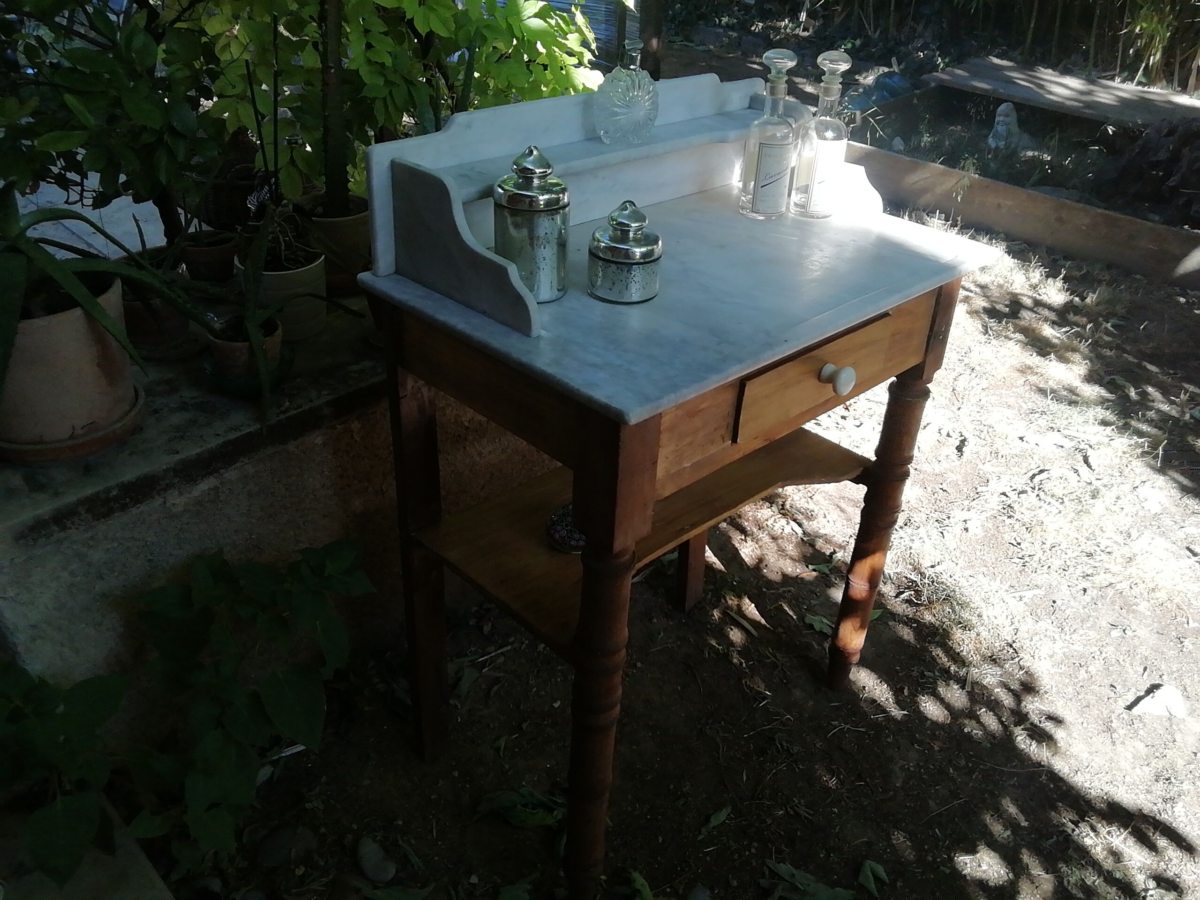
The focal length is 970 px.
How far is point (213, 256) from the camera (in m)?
1.680
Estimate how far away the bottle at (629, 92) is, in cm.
125.4
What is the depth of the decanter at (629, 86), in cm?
125.4
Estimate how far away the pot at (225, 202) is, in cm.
192.8
